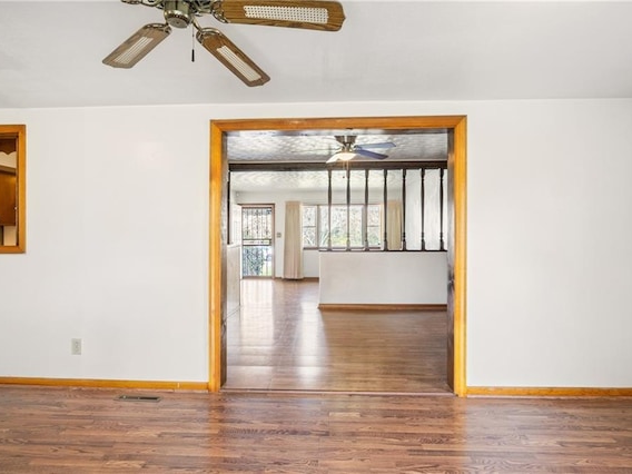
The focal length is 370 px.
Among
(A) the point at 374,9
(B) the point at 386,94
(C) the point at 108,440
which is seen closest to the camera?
(A) the point at 374,9

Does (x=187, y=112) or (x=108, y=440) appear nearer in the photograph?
(x=108, y=440)

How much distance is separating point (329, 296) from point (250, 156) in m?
2.62

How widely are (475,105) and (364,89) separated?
88cm

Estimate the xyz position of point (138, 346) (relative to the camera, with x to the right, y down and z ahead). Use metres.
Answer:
(-1.37, 0.85, 2.81)

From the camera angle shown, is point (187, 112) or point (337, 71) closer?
point (337, 71)

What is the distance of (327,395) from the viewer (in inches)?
108

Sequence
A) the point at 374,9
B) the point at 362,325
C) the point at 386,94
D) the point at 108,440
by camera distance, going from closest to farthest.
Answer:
the point at 374,9 → the point at 108,440 → the point at 386,94 → the point at 362,325

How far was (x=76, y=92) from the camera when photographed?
8.36ft

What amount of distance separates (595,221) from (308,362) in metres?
2.57

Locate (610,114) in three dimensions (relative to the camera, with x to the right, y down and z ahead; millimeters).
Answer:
(2124, -888, 2718)

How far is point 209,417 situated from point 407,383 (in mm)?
1541

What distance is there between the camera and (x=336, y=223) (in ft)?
32.7

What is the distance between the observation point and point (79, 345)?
2.83 metres

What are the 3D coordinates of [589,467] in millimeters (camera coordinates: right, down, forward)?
(1399, 1185, 1926)

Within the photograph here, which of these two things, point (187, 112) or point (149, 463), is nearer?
point (149, 463)

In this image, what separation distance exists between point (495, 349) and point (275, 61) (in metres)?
2.50

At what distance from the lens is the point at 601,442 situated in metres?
2.16

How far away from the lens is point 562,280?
274cm

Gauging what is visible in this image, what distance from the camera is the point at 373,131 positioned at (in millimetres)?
2877

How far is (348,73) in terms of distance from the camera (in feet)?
7.52

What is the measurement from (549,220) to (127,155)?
3.21m

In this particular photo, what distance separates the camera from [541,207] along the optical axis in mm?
2743
